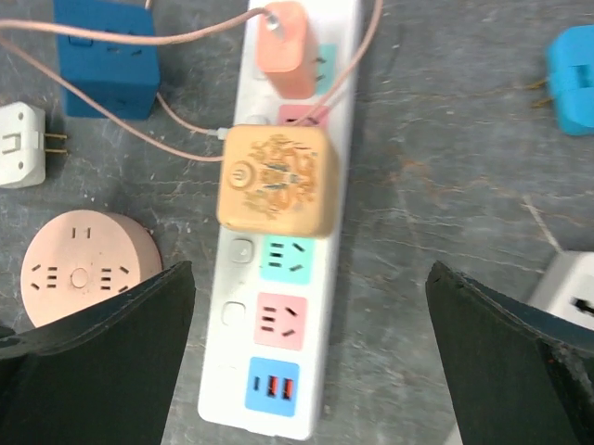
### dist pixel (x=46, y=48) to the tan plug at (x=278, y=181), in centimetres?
Measured point to point, pixel (x=46, y=48) and the tan plug at (x=278, y=181) are 28.8 centimeters apart.

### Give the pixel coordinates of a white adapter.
(x=15, y=143)

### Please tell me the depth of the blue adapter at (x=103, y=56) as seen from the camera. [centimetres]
Measured from the camera, the blue adapter at (x=103, y=56) is 26.1 centimeters away.

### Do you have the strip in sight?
yes

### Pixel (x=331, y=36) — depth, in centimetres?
The camera sees pixel (x=331, y=36) at a depth of 26.6 centimeters.

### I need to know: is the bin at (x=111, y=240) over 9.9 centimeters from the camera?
I can't tell, because I don't see any bin.

